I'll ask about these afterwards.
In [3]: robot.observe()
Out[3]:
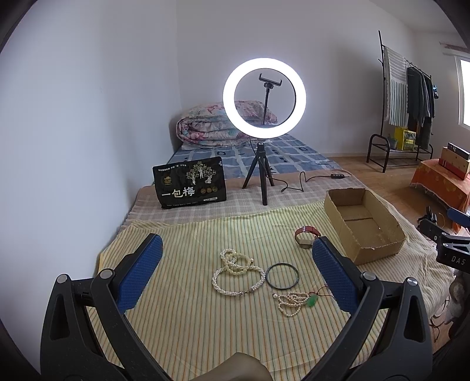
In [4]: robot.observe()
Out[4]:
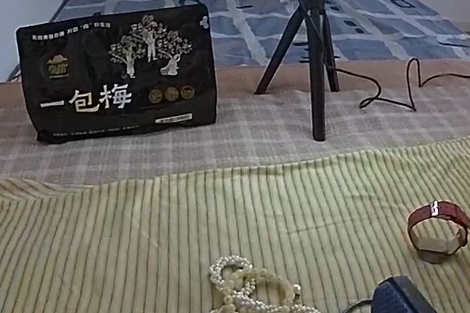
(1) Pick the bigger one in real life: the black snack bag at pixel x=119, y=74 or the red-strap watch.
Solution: The black snack bag
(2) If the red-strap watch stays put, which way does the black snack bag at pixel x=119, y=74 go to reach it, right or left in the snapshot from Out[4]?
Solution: Right
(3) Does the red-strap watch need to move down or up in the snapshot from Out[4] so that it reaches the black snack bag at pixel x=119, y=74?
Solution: Up
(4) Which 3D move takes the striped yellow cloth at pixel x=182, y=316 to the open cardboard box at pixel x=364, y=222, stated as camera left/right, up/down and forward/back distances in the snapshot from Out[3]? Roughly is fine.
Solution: 49 centimetres to the right, 13 centimetres up, 18 centimetres forward
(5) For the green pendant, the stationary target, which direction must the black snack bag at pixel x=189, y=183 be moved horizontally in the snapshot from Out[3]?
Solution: Right
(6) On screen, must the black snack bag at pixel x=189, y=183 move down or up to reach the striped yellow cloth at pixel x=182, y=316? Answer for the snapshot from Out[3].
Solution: Down
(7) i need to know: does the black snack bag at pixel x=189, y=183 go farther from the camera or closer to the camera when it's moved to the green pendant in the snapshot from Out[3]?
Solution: Closer
